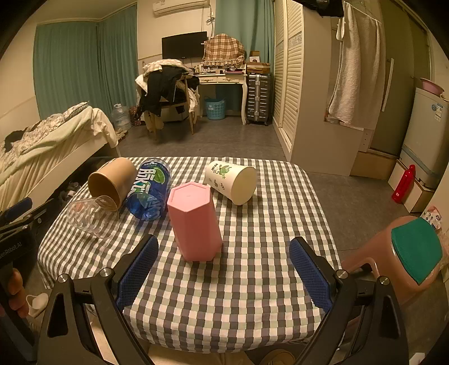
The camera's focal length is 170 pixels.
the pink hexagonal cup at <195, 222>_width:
55mm.
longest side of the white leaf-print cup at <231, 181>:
101mm.
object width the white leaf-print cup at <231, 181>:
60mm.
